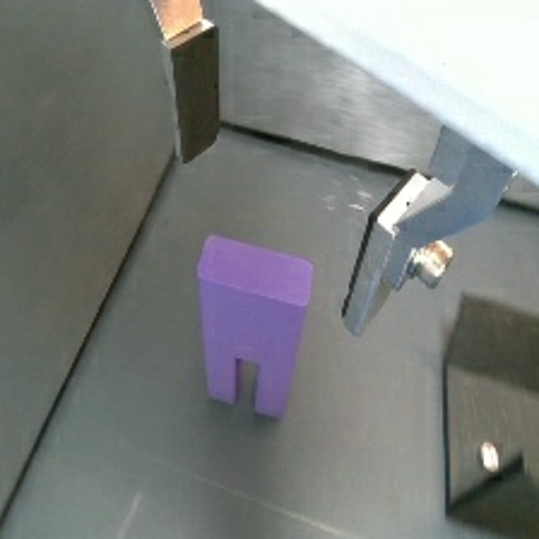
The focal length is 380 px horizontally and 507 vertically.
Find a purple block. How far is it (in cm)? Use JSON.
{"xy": [256, 299], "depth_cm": 17.5}
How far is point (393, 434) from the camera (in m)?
0.247
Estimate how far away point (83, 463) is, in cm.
23.3
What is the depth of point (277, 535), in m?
0.219
